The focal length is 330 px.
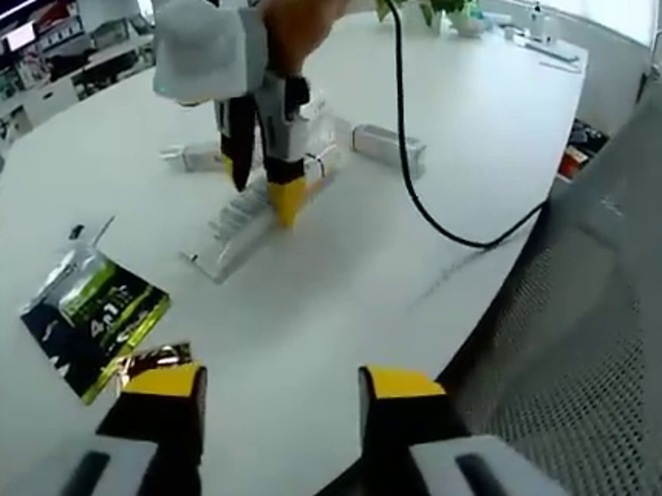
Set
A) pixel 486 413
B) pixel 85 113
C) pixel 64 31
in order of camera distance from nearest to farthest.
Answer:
pixel 486 413 < pixel 85 113 < pixel 64 31

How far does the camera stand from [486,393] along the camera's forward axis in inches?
7.27

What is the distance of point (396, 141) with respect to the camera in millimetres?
335

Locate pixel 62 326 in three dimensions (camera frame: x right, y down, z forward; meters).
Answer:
(-0.234, 0.078, 0.212)

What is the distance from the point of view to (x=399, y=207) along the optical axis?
30.5 centimetres

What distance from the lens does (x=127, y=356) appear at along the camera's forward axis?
7.95 inches

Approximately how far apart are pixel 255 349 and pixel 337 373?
2.29 inches

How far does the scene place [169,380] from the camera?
0.094 m

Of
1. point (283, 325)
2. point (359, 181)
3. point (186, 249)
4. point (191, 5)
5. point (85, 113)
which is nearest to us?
point (191, 5)

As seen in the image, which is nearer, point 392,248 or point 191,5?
point 191,5

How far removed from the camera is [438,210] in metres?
0.299

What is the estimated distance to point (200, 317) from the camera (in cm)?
23.0

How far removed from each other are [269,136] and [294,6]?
0.334 feet

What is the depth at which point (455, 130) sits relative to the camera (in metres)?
0.407

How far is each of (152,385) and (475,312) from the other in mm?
213

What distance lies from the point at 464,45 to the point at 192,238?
0.974 metres

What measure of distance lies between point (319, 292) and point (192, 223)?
0.498ft

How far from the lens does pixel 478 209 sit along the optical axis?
299 mm

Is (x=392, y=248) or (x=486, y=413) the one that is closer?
(x=486, y=413)

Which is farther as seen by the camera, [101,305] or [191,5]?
[101,305]

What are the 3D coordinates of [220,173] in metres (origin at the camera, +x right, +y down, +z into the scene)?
(-0.129, -0.087, 0.360)

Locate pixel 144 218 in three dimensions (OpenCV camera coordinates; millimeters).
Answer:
(-201, -30, 311)

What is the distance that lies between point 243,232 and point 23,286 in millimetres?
274
